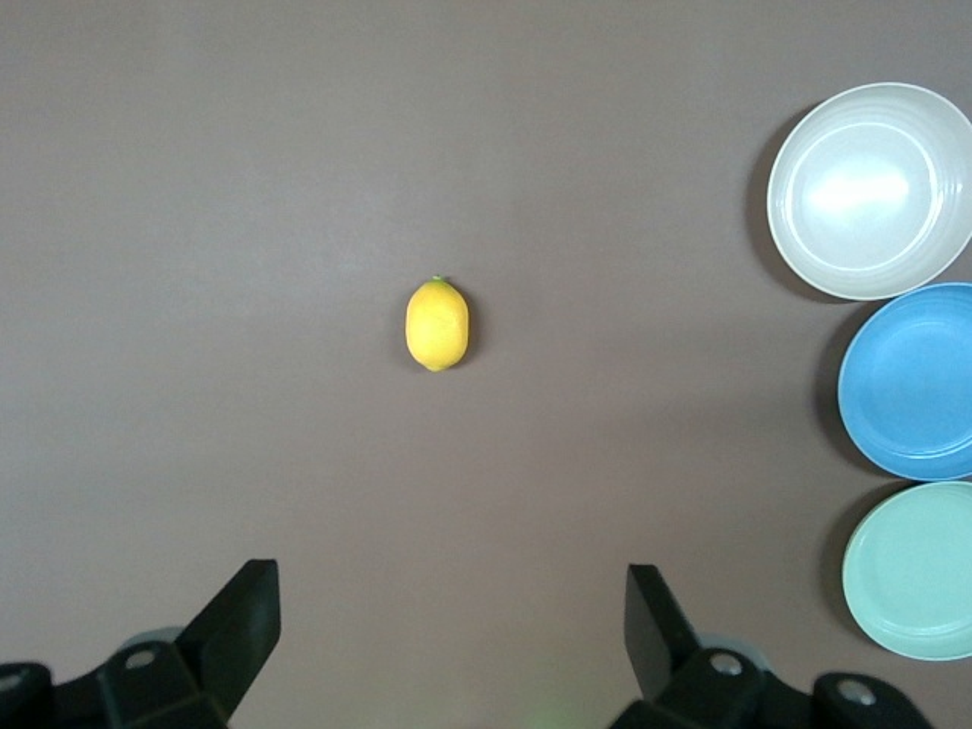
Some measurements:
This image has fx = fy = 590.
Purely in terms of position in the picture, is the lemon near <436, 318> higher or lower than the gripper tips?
higher
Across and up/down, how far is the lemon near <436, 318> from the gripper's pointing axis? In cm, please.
left by 4, up by 8
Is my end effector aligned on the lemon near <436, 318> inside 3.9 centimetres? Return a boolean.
false
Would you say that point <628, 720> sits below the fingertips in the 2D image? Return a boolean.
true
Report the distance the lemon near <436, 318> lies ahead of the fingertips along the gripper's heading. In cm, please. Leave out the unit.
41
